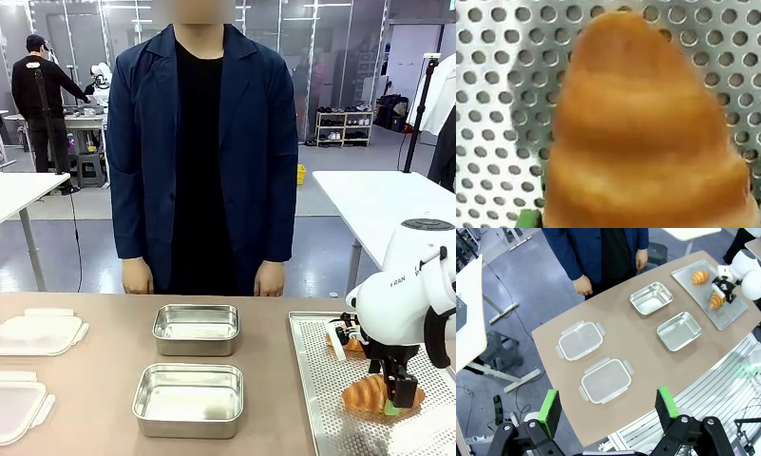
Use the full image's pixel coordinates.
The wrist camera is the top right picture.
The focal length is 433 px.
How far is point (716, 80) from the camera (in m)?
0.141
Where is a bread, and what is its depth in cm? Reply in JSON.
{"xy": [647, 200], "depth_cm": 10.9}
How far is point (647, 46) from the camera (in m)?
0.111
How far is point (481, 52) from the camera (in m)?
0.133
